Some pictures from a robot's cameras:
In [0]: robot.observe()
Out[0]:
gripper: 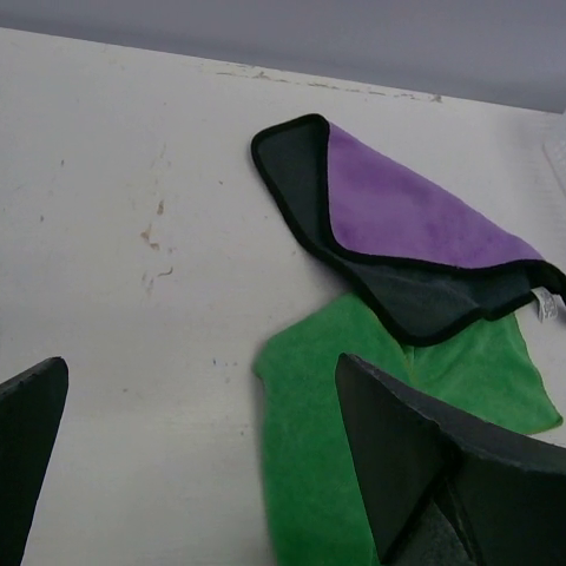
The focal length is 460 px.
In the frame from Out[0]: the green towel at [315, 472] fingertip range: 27.1 centimeters
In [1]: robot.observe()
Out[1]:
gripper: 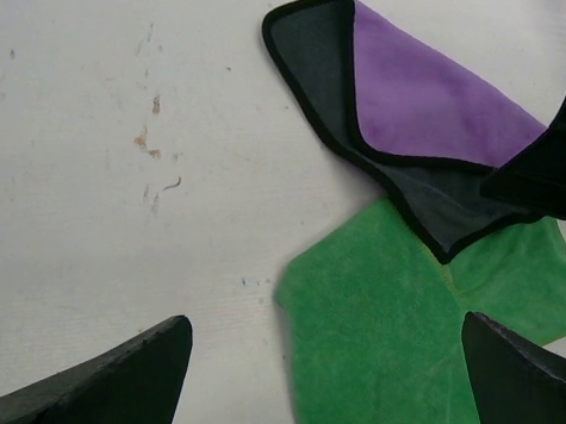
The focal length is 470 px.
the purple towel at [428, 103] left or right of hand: Right
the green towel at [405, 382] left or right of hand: Right
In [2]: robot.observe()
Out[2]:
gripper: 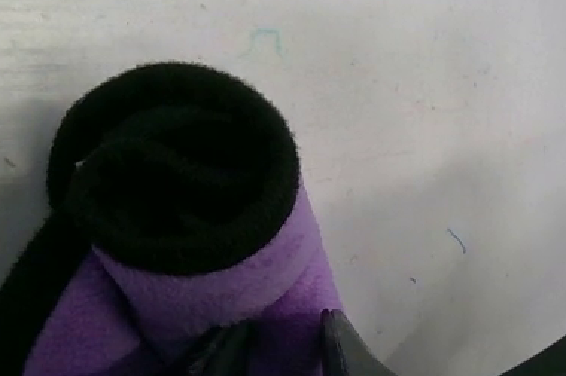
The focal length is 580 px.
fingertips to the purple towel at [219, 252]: 4.8 centimeters
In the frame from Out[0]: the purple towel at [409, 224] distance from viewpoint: 47.1 centimeters
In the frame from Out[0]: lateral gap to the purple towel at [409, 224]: Right: 19.7 centimeters
